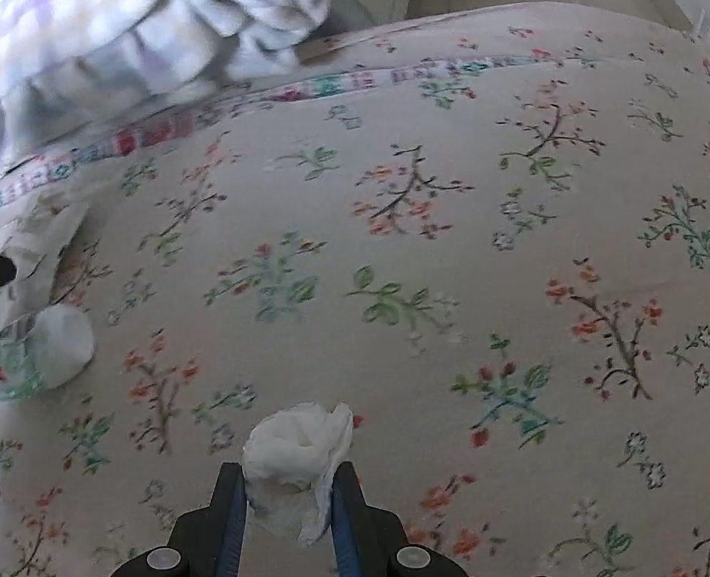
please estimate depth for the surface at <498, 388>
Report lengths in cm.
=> 15.4 cm
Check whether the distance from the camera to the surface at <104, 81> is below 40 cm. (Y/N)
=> Y
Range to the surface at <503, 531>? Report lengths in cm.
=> 12.9 cm
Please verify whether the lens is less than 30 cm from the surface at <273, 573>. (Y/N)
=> Y
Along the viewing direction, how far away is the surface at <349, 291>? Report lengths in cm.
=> 18.4 cm
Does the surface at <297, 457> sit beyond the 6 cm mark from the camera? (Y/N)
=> Y
